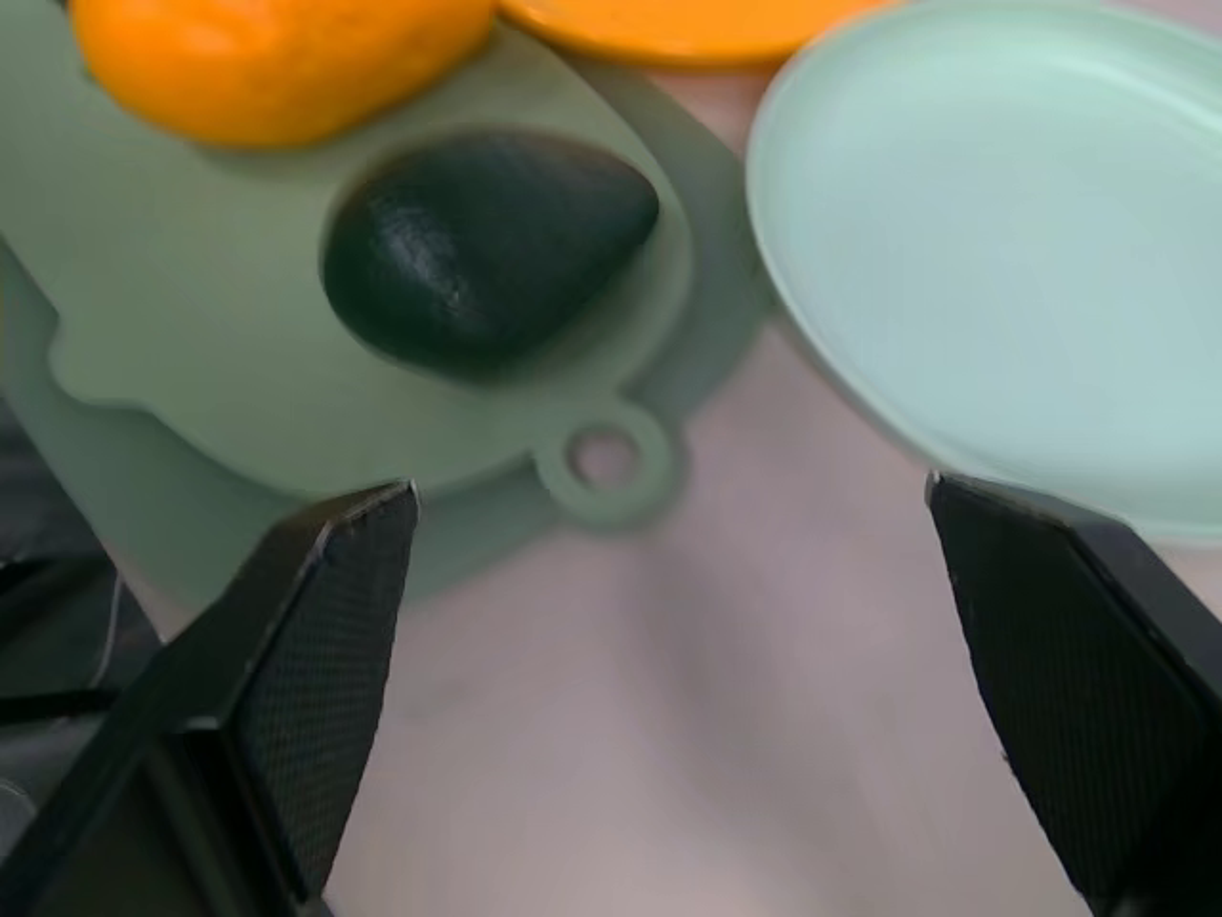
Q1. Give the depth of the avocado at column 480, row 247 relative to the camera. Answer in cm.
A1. 16.9 cm

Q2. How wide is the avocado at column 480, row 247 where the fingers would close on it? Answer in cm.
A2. 5.6 cm

